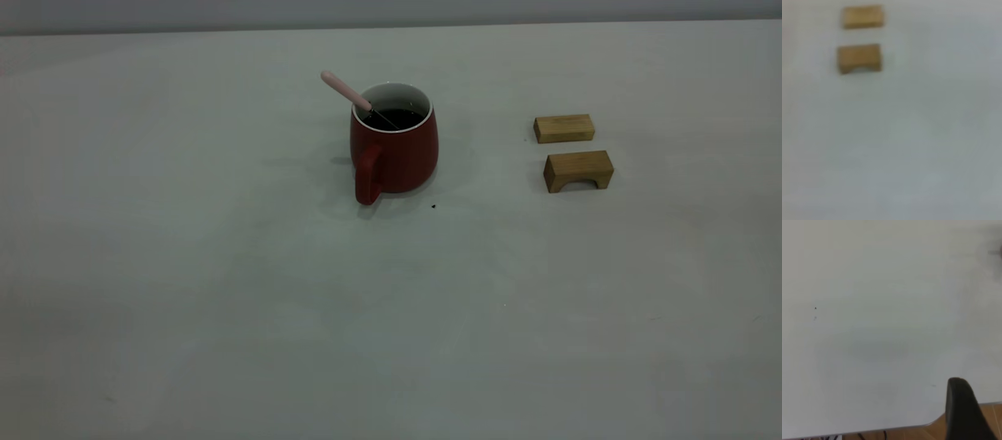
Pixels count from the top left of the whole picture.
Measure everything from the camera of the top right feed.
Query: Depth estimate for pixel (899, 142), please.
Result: 54.5 cm
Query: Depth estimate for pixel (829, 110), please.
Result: 57.1 cm
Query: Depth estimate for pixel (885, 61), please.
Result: 59.5 cm
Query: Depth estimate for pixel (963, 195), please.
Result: 51.0 cm
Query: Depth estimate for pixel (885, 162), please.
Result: 53.5 cm
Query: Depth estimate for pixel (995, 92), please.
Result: 56.6 cm
